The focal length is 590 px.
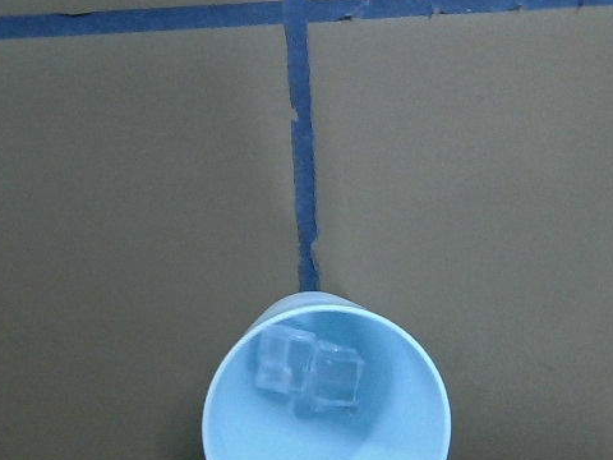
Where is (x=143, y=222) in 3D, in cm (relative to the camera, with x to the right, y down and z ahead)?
(-7.2, -0.3, 25.7)

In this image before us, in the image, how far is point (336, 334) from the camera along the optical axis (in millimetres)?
255

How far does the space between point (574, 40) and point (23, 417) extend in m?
0.295

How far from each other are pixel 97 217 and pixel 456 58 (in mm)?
172

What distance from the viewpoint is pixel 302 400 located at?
0.255 m

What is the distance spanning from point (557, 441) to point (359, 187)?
146 millimetres

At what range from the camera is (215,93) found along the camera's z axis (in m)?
0.255

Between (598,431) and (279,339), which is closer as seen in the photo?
(279,339)

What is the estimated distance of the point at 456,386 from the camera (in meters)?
0.269

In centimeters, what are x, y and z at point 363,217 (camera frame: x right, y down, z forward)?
(2.5, -0.5, 26.1)

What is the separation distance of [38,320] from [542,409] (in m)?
0.228

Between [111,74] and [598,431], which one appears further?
[598,431]

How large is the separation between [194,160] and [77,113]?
5.5 cm

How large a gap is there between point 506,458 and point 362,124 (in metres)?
0.164

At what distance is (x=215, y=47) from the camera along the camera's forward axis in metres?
0.253

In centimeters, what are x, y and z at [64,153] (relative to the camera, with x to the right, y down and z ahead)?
(-10.5, -3.3, 25.4)

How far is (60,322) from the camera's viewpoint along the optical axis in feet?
0.850

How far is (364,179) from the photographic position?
26.0 cm

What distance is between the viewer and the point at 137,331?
0.855 ft

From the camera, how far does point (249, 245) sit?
26.0cm
